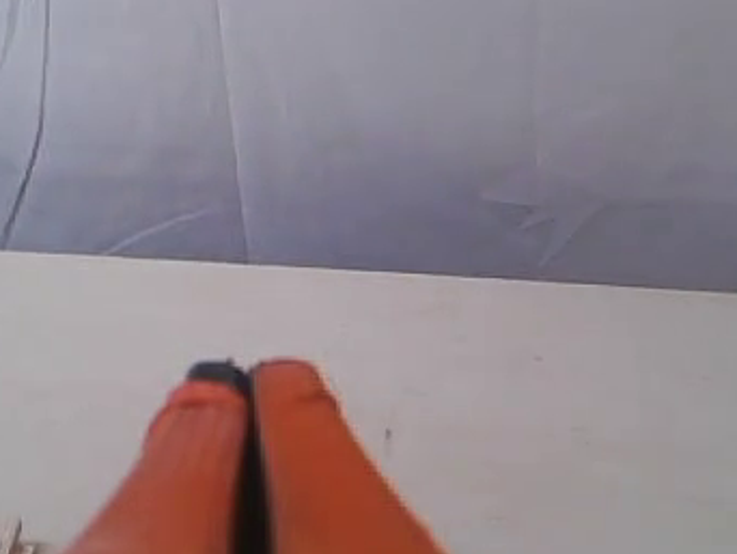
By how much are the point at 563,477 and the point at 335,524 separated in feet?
1.743

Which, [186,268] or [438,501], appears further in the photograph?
[186,268]

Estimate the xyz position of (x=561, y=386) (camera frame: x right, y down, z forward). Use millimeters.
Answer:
(115, 65, 669)

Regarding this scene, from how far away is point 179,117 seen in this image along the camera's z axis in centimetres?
87.9

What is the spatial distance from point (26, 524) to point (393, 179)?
1.381ft

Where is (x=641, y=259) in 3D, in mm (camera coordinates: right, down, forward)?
(212, -15, 869)

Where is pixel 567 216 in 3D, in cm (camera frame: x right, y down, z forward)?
(15.6, -4.9, 86.1)

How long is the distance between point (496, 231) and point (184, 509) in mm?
805

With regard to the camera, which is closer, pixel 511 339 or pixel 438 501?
pixel 438 501

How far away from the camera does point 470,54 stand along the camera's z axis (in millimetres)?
802

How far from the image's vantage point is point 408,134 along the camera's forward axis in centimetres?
84.7

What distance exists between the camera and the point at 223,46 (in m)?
0.835

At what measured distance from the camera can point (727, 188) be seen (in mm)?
824

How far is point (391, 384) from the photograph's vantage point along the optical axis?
26.41 inches

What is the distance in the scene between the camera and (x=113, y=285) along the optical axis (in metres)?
0.783

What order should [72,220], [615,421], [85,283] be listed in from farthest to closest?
[72,220] → [85,283] → [615,421]

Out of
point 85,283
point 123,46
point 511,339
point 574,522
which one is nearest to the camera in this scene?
point 574,522

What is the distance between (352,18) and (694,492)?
414mm

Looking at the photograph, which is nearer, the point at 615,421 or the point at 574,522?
the point at 574,522

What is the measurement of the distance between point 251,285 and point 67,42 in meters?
0.274

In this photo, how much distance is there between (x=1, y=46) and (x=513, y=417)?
1.766ft

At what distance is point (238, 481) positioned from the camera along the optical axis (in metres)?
0.093

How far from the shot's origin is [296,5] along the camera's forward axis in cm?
80.5
